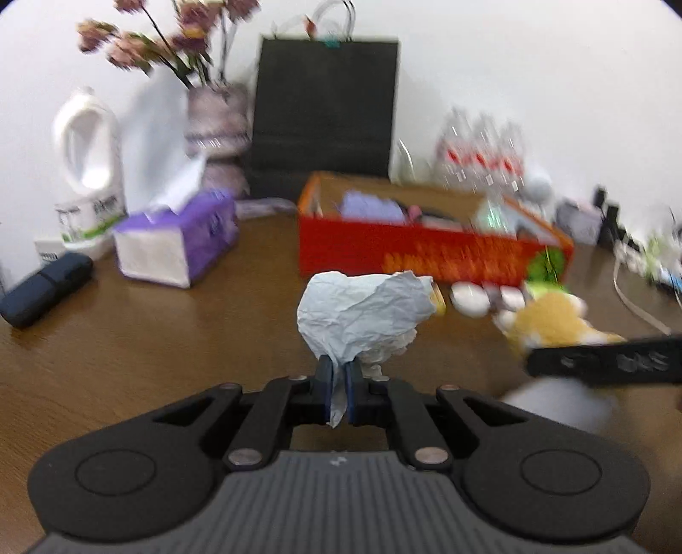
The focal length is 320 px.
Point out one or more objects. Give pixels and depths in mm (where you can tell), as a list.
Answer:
- brown wooden desk (171,341): 228 mm
- dark blue bar-shaped case (45,290)
- purple tissue box (179,243): 276 mm
- black paper bag (324,111): 487 mm
- black bar (605,362): 111 mm

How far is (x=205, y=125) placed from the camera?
49.4 centimetres

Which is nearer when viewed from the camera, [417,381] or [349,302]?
[349,302]

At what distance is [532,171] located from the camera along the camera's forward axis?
1.830 feet

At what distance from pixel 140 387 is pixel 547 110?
830mm

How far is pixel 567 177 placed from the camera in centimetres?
58.6

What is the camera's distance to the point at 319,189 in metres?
0.475

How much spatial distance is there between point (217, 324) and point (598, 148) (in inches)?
34.32

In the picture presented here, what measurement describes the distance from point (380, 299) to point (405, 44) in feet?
2.023

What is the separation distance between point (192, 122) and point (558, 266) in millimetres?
630

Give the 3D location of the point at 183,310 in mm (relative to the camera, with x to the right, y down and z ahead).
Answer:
(-143, 23, 265)

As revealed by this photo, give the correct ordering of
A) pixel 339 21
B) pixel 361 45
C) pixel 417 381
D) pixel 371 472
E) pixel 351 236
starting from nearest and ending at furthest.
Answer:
pixel 371 472
pixel 417 381
pixel 351 236
pixel 361 45
pixel 339 21

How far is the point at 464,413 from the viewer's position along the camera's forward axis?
0.075 metres

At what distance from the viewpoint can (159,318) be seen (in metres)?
0.252

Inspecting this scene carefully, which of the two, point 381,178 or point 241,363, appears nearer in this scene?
point 241,363

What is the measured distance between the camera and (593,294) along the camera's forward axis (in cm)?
34.9

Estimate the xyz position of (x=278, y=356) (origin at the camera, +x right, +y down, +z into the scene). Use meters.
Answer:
(-0.046, 0.052, 0.228)

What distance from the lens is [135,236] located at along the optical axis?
10.85 inches
